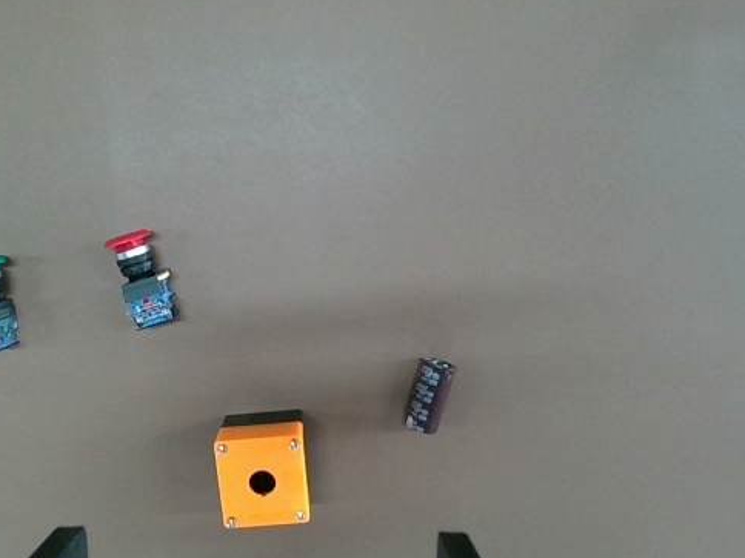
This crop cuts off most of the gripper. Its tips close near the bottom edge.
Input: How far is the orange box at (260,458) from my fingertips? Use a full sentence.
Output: The distance separating the orange box at (260,458) from the fingertips is 32.6cm.
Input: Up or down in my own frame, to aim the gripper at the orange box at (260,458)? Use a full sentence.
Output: In the gripper's own frame, the vertical direction toward the orange box at (260,458) is down.
